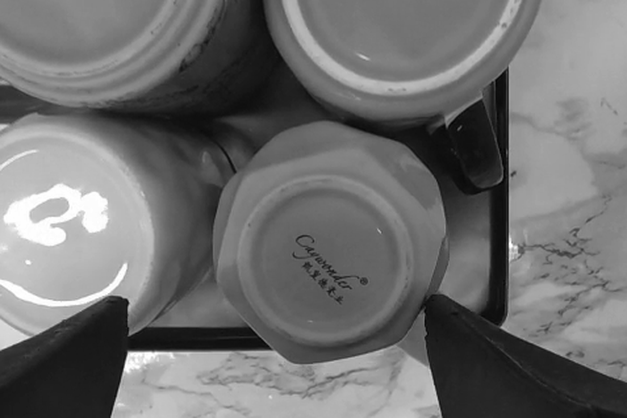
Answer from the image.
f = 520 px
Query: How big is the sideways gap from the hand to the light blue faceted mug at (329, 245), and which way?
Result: 1.5 centimeters right
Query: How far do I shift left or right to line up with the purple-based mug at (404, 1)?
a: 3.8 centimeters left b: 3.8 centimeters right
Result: b
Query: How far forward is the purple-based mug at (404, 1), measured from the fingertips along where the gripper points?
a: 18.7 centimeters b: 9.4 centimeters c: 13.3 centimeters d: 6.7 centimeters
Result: d
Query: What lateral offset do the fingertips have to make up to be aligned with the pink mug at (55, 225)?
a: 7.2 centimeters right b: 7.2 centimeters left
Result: b
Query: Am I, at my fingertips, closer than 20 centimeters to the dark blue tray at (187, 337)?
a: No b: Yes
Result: b
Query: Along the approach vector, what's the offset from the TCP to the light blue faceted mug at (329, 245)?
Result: 0.8 centimeters
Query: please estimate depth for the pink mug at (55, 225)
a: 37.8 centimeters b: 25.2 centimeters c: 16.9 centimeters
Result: c
